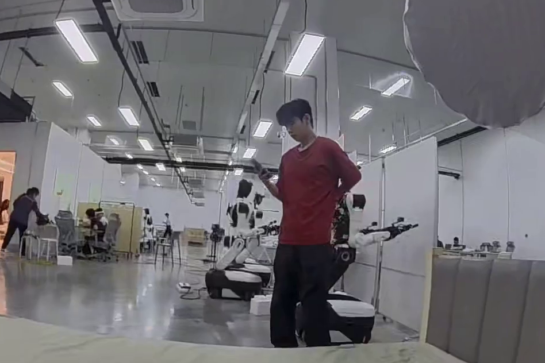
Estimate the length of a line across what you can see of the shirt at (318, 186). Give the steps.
True size ≈ 68.4 cm
Opposite edges: (318, 137), (318, 244)
Size in the image = 244 - 137 = 107 px
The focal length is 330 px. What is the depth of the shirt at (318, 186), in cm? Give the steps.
Depth = focal length * true size / size in the image = 330 * 68.4 / 107 = 211.0 cm
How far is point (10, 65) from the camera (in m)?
6.248
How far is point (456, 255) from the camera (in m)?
0.999
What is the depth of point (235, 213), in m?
4.217
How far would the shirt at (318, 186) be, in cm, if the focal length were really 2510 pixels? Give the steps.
Depth = focal length * true size / size in the image = 2510 * 68.4 / 107 = 1604.5 cm
